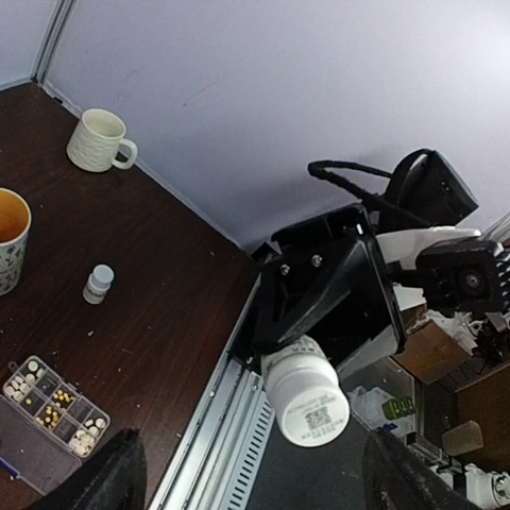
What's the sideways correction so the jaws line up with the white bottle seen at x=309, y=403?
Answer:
Right 0.018 m.
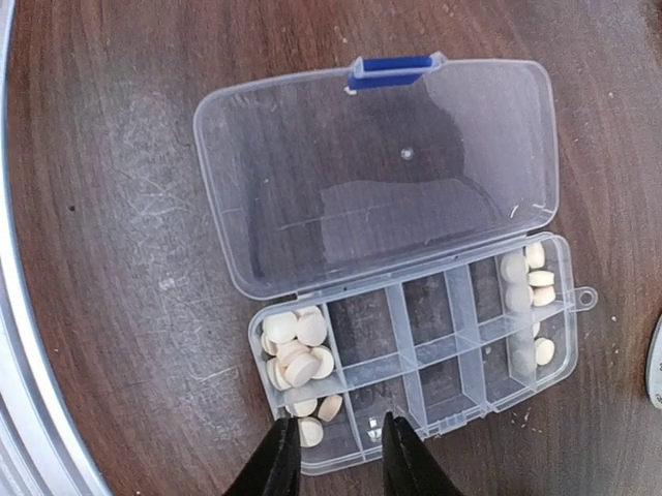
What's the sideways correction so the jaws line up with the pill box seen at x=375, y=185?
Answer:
Right 0.013 m.
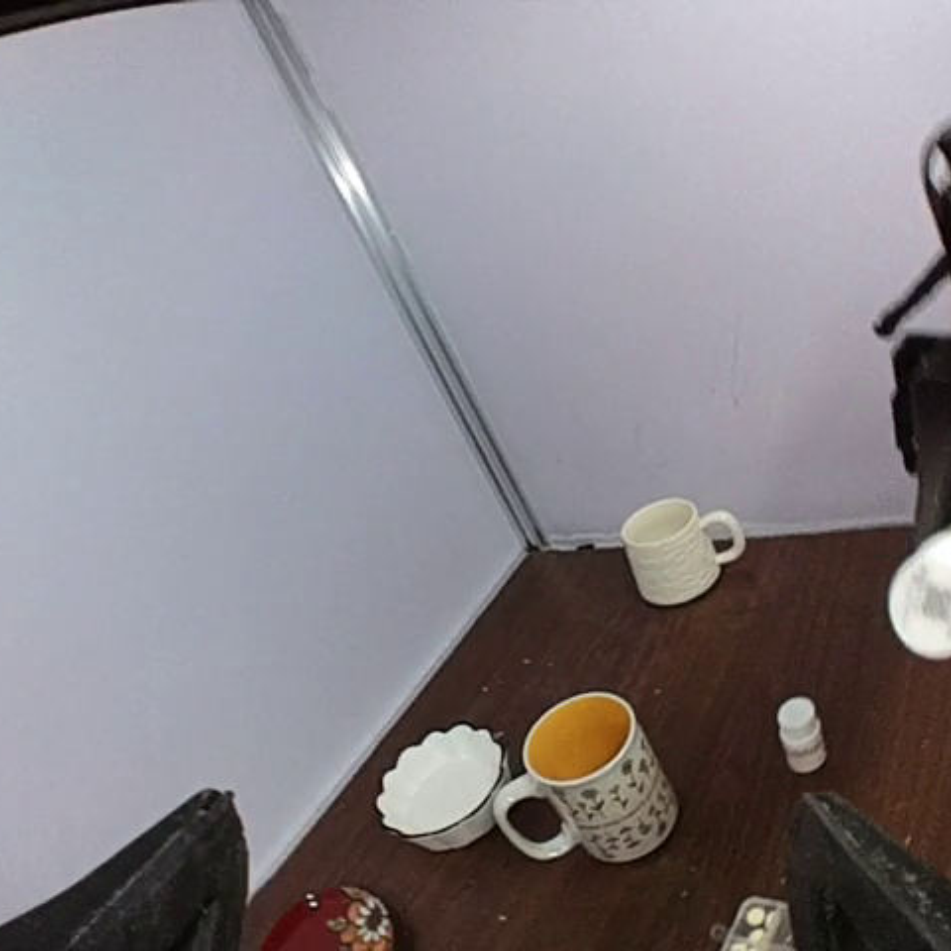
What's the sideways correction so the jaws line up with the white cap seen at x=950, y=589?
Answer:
Right 0.103 m.
